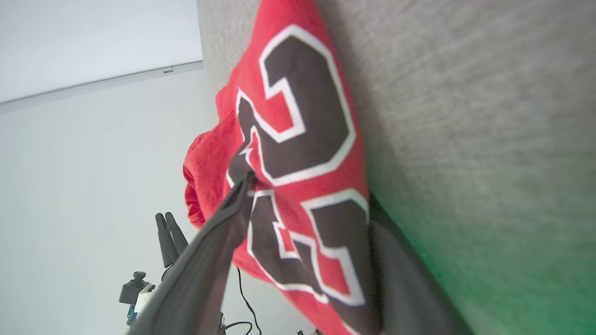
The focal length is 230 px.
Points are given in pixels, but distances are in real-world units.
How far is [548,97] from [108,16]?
80.6 cm

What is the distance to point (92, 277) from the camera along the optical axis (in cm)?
69.7

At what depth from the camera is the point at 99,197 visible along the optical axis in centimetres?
71.3

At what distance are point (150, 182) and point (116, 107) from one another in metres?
0.31

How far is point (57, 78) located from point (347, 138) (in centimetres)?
104.2

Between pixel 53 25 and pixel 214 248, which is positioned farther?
pixel 53 25

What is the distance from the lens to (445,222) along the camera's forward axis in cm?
6.4

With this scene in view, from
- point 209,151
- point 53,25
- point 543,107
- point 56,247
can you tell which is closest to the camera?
point 543,107

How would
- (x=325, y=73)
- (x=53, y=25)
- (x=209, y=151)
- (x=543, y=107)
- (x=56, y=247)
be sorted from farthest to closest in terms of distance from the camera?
(x=56, y=247) → (x=53, y=25) → (x=209, y=151) → (x=325, y=73) → (x=543, y=107)

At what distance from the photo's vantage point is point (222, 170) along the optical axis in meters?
0.15

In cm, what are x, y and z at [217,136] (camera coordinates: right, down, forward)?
(-5.5, -2.0, 15.6)

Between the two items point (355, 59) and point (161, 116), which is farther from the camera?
point (161, 116)

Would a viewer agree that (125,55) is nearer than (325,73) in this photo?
No

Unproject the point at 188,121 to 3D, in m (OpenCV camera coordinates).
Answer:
(-0.422, -0.169, 0.882)

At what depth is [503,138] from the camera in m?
0.05

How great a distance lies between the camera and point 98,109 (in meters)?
0.79

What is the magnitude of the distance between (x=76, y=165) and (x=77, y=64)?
1.028 ft

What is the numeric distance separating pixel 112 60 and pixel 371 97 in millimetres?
937

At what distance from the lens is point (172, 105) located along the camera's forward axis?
2.856ft

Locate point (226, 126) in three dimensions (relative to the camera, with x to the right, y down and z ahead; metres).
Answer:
(-0.049, -0.026, 0.157)

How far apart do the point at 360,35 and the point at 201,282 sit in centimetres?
8.4

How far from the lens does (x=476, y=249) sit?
0.06m

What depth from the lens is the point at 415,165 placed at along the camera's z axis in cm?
6.7
